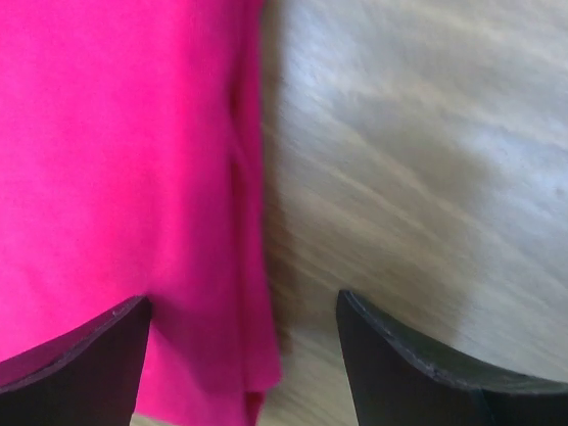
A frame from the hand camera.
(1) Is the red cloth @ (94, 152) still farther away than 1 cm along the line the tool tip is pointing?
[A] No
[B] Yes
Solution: [B] Yes
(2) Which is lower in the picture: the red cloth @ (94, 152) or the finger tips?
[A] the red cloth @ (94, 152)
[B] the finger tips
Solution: [B] the finger tips
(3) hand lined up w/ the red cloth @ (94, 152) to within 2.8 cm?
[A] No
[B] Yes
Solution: [A] No
